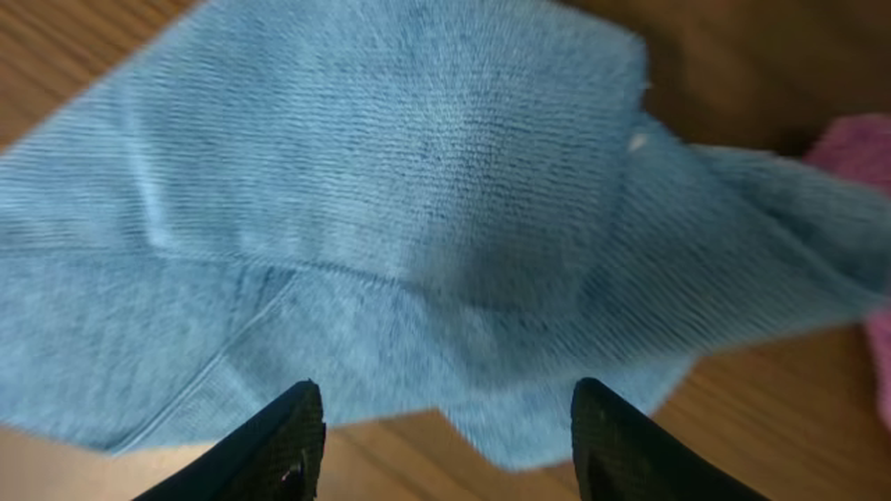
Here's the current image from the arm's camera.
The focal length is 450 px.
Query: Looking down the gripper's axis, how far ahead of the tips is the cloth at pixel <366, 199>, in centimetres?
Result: It's 7.4 cm.
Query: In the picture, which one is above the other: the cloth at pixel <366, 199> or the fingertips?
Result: In the picture, the cloth at pixel <366, 199> is above the fingertips.
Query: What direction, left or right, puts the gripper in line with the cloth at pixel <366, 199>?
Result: Going by the photo, left.
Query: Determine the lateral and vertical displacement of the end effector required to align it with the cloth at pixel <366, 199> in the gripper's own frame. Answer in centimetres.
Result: It's 2.6 cm left and 2.3 cm up.
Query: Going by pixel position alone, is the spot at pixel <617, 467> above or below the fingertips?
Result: In the photo, the spot at pixel <617, 467> is below the fingertips.
